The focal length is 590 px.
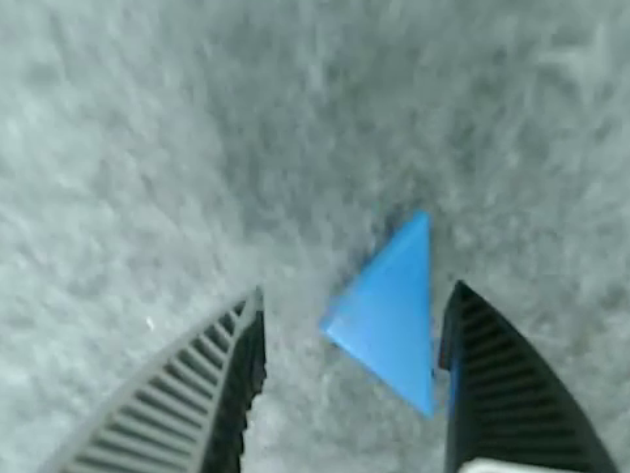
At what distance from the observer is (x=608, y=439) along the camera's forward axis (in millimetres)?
151

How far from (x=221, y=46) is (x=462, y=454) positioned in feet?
0.299

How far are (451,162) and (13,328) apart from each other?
111 millimetres

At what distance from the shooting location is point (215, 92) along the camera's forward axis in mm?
127

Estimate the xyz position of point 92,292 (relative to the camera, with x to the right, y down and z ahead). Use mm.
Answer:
(-53, 13, 141)

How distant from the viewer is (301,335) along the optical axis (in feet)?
0.468

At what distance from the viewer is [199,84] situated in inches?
5.00

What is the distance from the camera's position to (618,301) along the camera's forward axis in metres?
0.139

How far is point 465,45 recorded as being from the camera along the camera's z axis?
123mm

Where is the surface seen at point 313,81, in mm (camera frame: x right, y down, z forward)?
(0, -33, 126)

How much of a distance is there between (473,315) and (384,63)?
0.055 meters

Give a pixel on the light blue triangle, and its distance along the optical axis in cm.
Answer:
(388, 312), 13.3 cm

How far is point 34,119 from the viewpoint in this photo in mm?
130

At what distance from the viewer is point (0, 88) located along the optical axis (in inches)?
5.05

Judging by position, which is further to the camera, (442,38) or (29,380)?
(29,380)

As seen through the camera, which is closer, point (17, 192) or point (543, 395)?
point (543, 395)

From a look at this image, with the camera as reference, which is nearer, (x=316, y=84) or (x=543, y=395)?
(x=543, y=395)

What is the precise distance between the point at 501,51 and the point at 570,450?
0.080 metres
